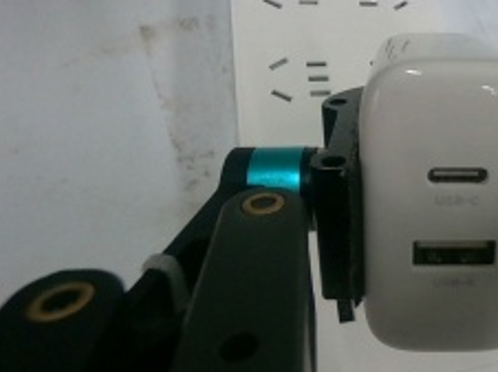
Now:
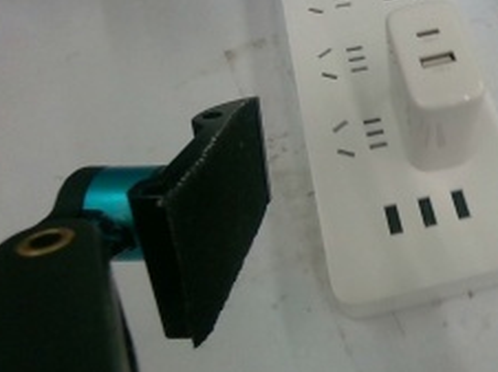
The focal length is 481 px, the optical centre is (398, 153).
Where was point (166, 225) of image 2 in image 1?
on the gripper
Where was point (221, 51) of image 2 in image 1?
[135, 25]
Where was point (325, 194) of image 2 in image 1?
hidden
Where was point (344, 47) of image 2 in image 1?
[304, 60]
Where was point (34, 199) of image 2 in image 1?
out of view
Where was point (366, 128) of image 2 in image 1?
hidden
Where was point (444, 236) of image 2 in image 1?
hidden
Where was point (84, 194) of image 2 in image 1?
on the gripper
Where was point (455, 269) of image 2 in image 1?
out of view
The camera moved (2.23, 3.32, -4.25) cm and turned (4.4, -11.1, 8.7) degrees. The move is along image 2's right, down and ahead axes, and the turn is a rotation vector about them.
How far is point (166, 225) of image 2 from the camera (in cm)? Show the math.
Match in image 1: it moves with the camera, so can't triangulate
Depth by eye ≈ 7.2 cm
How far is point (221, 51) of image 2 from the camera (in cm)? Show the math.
Match in image 1: (135, 25)
Lens distortion: small
Corrected for the turn = (135, 25) rotated by (-4.4, 11.1, -8.7) degrees = (236, 103)
Parallax in y = 103 − 51 = 52 px
Pixels from centre = 103 − 153 = -50 px
Depth = (focal length × move down − pixels from centre × move ahead) ÷ parallax = (481 × 3.32 − (-50) × (-4.25)) ÷ 52 = (1596.92 − 212.5) ÷ 52 = 1384.42 ÷ 52 = 26.6 cm
